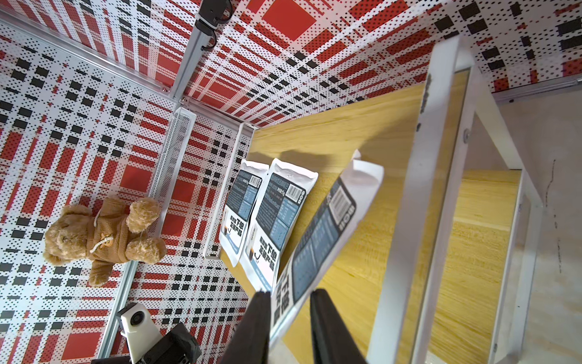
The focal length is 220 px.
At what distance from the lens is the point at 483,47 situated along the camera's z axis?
1.174 feet

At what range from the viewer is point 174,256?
2.534 feet

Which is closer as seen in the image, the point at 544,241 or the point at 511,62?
the point at 544,241

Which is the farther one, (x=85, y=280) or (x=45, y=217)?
(x=85, y=280)

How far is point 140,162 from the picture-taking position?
27.99 inches

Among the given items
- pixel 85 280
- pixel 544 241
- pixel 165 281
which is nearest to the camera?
pixel 544 241

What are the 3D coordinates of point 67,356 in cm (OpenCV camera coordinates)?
(-64.7, 47.0, 61.6)

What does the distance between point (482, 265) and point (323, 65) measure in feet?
1.38

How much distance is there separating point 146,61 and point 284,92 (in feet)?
1.29

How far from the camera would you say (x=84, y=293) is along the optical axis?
63.5 cm

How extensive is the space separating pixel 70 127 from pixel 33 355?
0.59 metres

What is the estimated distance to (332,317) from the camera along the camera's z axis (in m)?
0.07

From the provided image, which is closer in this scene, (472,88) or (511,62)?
(472,88)

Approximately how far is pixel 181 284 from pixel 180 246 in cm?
12.8

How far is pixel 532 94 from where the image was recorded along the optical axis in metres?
0.36

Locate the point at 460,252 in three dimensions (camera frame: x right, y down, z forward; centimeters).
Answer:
(18.8, 7.3, 24.3)

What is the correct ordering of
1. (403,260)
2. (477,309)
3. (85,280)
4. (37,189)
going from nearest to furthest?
(403,260) → (477,309) → (37,189) → (85,280)

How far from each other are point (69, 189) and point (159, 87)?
38.4 centimetres

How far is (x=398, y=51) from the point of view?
1.308ft

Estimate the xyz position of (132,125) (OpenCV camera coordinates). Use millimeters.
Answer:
(-514, -171, 695)

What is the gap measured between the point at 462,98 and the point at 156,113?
84.2 cm

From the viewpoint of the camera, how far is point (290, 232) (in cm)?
19.4

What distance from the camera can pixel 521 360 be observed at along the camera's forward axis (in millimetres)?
294
